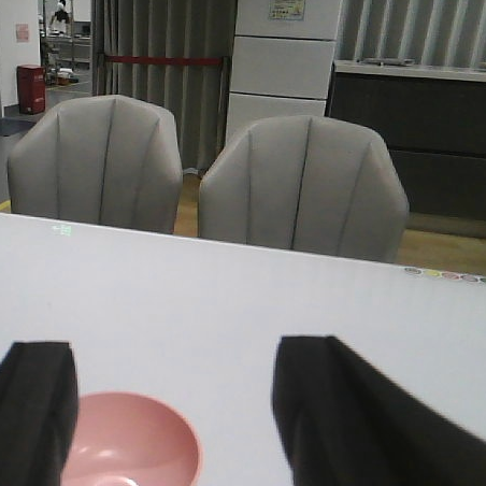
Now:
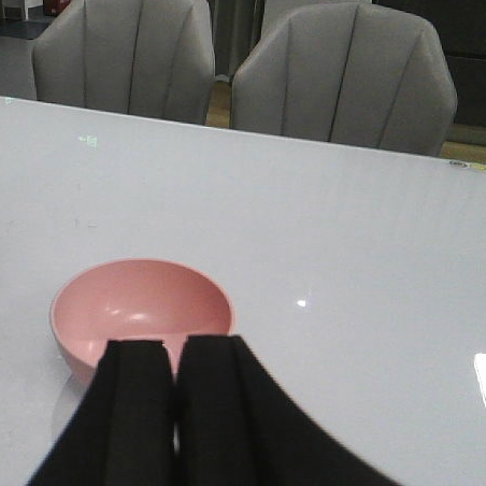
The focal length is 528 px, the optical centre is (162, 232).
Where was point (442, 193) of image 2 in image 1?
[399, 301]
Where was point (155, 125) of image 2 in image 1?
[125, 235]
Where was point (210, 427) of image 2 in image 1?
on the gripper
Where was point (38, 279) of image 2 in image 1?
hidden
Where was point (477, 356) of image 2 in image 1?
hidden
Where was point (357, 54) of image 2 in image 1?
[313, 161]
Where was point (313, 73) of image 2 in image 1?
[274, 179]
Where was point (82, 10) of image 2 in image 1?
[55, 122]
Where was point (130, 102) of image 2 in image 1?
[102, 205]
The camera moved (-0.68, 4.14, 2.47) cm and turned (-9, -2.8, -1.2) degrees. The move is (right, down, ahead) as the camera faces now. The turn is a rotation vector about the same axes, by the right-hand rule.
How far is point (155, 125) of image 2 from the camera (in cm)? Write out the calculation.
Match in image 1: (125, 235)
Lens distortion: small
With the camera's turn undone = (125, 235) rotated by (9, 2.8, 1.2) degrees = (151, 151)
Shift in y = 151 - 125 = 26 px
Pixels from centre = 151 - 232 = -81 px
Depth = (focal length * move down - pixels from centre * move ahead) / shift = (528 * 4.14 - (-81) * 2.47) / 26 = (2185.92 - (-200.07)) / 26 = 2385.99 / 26 = 91.8 cm
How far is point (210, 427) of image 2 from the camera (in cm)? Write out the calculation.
Match in image 1: it moves with the camera, so can't triangulate
Depth by eye: about 8.1 cm
